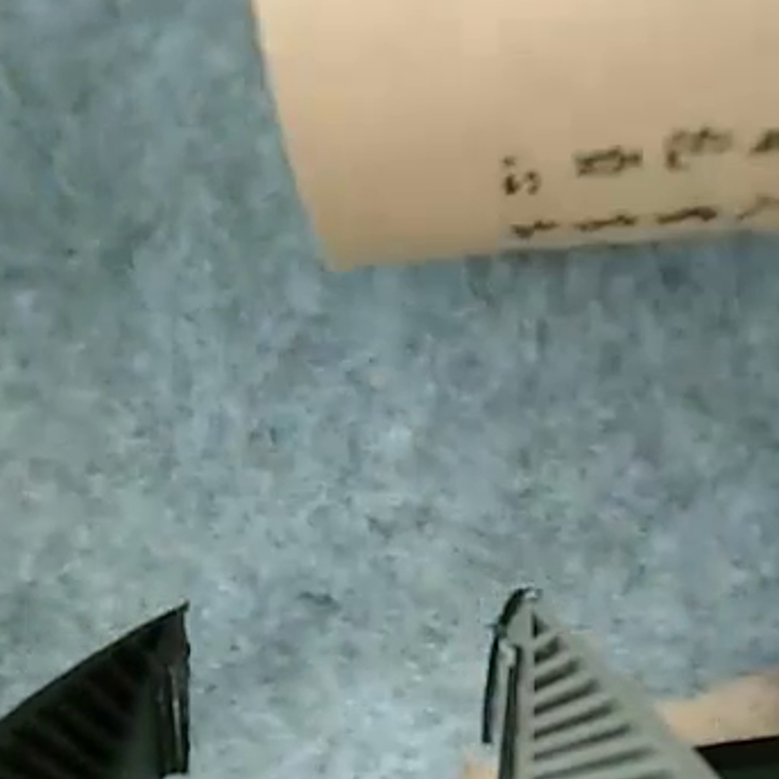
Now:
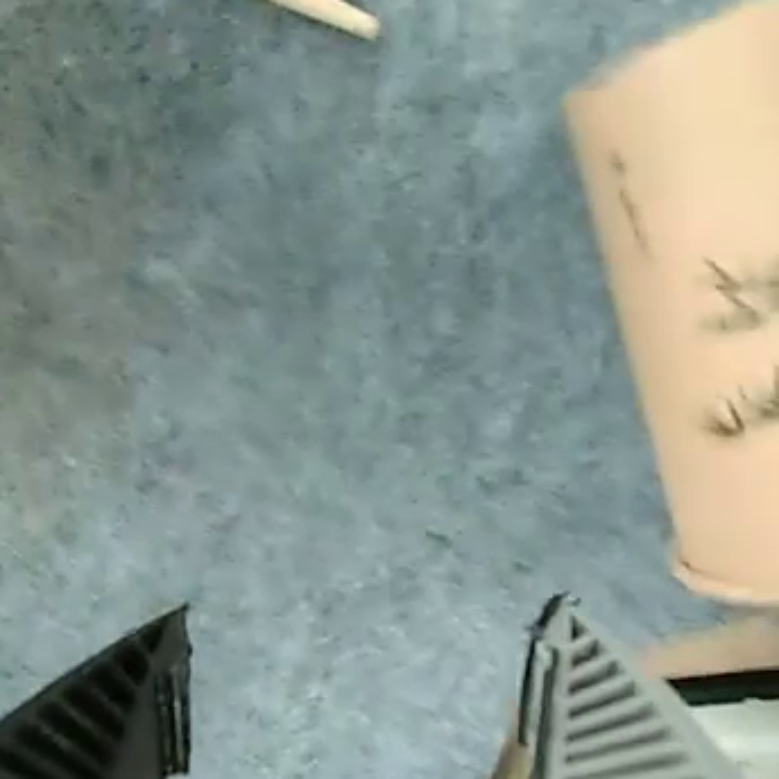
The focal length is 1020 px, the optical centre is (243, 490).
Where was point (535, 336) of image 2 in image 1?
[440, 311]
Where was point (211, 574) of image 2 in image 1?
[7, 656]
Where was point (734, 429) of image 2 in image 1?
moved
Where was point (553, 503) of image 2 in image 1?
[474, 544]
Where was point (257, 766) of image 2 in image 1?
out of view
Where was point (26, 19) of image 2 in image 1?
out of view
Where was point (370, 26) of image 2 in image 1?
out of view
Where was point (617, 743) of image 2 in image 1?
on the gripper
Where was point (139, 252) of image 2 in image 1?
out of view
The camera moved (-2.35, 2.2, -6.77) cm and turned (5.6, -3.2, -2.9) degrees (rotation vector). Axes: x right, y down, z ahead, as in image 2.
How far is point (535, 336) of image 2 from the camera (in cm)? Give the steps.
Same point in image 1: (440, 311)
Lens distortion: small
Corrected for the turn = (440, 311) rotated by (-5.6, 3.2, 2.9) degrees = (503, 422)
Shift in y = 422 - 336 = 86 px
Pixels from centre = 422 - 490 = -68 px
Depth = (focal length · move down - pixels from centre · move ahead) / shift = (1020 · 2.2 - (-68) · (-6.77)) / 86 = (2244 - 460.36) / 86 = 1783.64 / 86 = 20.7 cm
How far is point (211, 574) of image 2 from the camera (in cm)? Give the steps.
Same point in image 1: (7, 656)
Lens distortion: small
Corrected for the turn = (7, 656) rotated by (-5.6, 3.2, 2.9) degrees = (52, 747)
Shift in y = 747 - 574 = 173 px
Pixels from centre = 747 - 490 = 257 px
Depth = (focal length · move down - pixels from centre · move ahead) / shift = (1020 · 2.2 - 257 · (-6.77)) / 173 = (2244 - (-1739.89)) / 173 = 3983.89 / 173 = 23.0 cm
